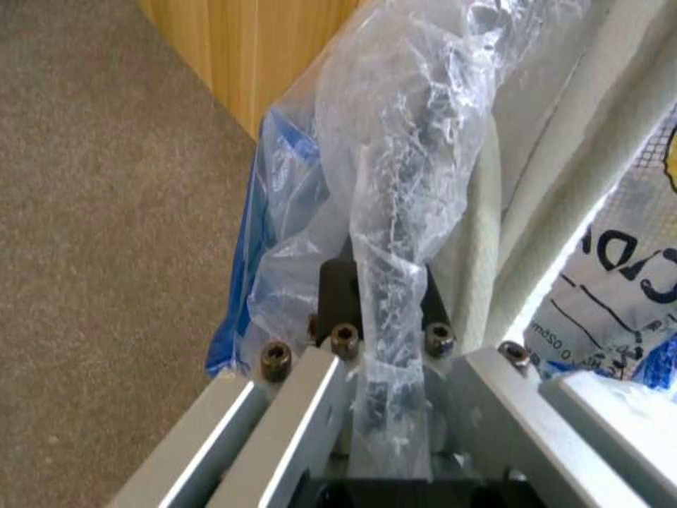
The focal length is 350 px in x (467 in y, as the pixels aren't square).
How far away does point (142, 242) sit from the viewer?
395 millimetres

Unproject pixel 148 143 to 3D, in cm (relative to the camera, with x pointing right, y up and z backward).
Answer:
(-25.2, 11.3, -45.4)

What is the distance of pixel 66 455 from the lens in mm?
294

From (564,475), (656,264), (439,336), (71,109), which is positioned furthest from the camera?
(71,109)

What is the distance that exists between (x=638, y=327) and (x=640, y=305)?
0.011 m

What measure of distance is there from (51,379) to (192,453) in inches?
13.63

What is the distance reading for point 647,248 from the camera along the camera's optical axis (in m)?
0.205

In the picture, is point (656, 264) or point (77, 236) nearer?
point (656, 264)

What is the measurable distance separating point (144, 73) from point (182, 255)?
25.3 centimetres

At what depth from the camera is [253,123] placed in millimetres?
477

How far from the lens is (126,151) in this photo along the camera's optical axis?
1.449 ft

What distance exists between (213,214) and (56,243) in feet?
0.542

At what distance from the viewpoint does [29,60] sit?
46.6cm

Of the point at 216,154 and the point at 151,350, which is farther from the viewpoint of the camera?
the point at 216,154

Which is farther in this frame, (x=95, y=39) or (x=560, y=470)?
(x=95, y=39)

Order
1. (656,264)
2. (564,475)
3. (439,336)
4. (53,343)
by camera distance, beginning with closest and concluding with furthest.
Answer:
(564,475) → (439,336) → (656,264) → (53,343)

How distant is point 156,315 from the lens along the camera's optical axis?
14.33 inches

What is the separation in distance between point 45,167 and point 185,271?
19.8 cm

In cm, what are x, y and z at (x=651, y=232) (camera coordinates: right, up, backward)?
(18.6, 1.1, -20.1)

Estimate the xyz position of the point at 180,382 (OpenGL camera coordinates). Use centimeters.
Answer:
(-15.7, -9.4, -34.2)

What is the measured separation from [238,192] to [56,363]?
23.6 centimetres

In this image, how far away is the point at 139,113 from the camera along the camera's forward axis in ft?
1.551

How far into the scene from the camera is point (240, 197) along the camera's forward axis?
45.5cm
